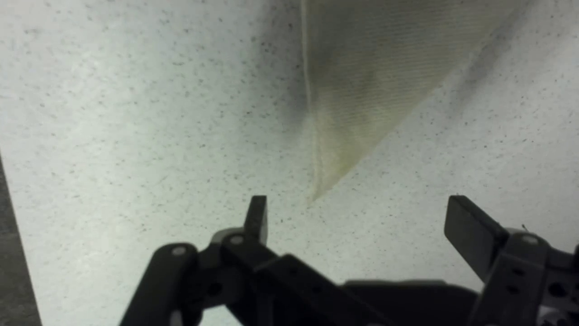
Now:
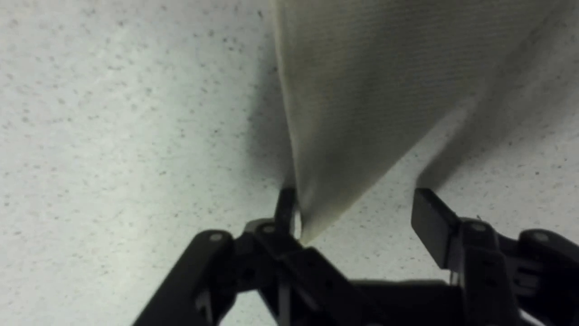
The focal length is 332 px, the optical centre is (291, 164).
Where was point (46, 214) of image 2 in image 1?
[103, 180]
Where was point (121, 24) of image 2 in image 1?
[187, 31]
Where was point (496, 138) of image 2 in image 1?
[456, 119]
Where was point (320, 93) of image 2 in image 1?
[330, 85]
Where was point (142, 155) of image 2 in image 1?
[188, 131]
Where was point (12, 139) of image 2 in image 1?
[87, 118]
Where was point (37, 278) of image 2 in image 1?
[85, 235]
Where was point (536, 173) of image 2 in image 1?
[484, 146]
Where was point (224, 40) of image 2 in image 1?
[262, 43]
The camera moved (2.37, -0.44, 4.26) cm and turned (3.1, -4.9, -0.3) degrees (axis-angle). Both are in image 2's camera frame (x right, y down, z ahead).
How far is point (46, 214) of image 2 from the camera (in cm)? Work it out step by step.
In image 1: (103, 180)
Lens distortion: small
Without the rotation = (103, 180) rotated by (-3.1, 4.9, 0.3) degrees = (138, 196)
Disparity in x = 138 - 46 = 92 px
Pixels from centre = 138 - 291 = -153 px
Depth = (focal length * move right - pixels from centre * move ahead) / disparity = (332 * 2.37 - (-153) * 4.26) / 92 = (786.84 - (-651.78)) / 92 = 1438.62 / 92 = 15.6 cm
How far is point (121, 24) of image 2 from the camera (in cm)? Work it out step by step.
In image 1: (187, 31)
Lens distortion: small
Without the rotation = (187, 31) rotated by (-3.1, 4.9, 0.3) degrees = (220, 54)
Disparity in x = 220 - 121 = 99 px
Pixels from centre = 220 - 291 = -71 px
Depth = (focal length * move right - pixels from centre * move ahead) / disparity = (332 * 2.37 - (-71) * 4.26) / 99 = (786.84 - (-302.46)) / 99 = 1089.3 / 99 = 11.0 cm
